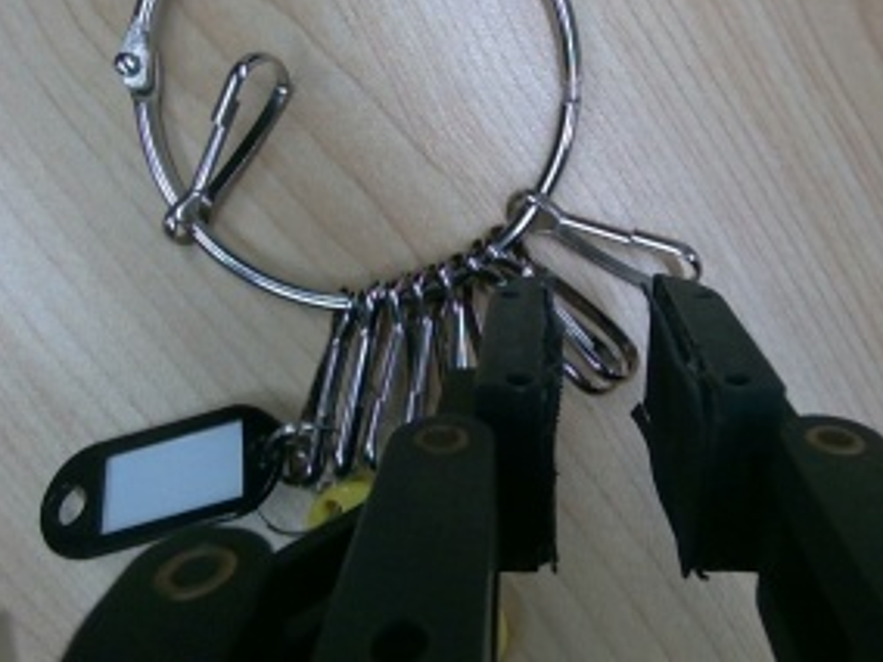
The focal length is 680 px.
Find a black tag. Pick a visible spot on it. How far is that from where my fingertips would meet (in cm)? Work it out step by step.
Where the fingertips would meet: pixel (595, 340), depth ≈ 11.2 cm
Black tag: pixel (178, 473), depth ≈ 12.4 cm
Forward = object depth - fingertip depth = 12.4 - 11.2 = 1.2 cm
Right of the fingertips ≈ -7.6 cm
Down from the fingertips ≈ 2.6 cm
Distance = √(forward² + right² + down²) = √(1.2² + (-7.6)² + 2.6²) = 8.1 cm
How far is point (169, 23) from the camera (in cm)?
12.8
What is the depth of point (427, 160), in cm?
13.1
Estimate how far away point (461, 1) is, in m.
0.13
